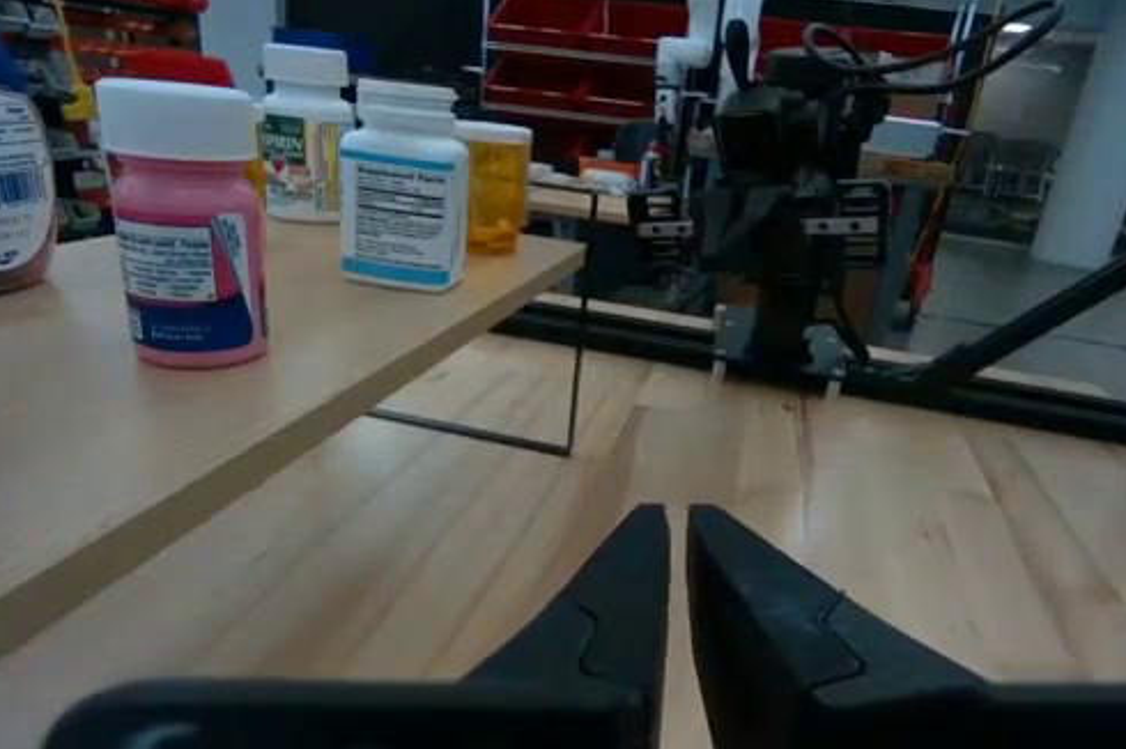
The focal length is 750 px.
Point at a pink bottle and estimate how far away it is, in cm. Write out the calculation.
Location: (180, 141)
Opposite edges: (173, 84), (201, 365)
Size in pixels = √((201 - 173)² + (365 - 84)²) = 282 px
True size ≈ 7.7 cm
Depth = focal length · true size / size in pixels = 750 · 7.7 / 282 = 20.5 cm
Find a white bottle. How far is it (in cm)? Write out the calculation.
Location: (403, 157)
Opposite edges: (404, 83), (404, 286)
Size in pixels = 286 - 83 = 203 px
True size ≈ 8.2 cm
Depth = focal length · true size / size in pixels = 750 · 8.2 / 203 = 30.3 cm
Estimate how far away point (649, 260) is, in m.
0.563
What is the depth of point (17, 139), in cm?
25.2
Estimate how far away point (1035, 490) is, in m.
0.554
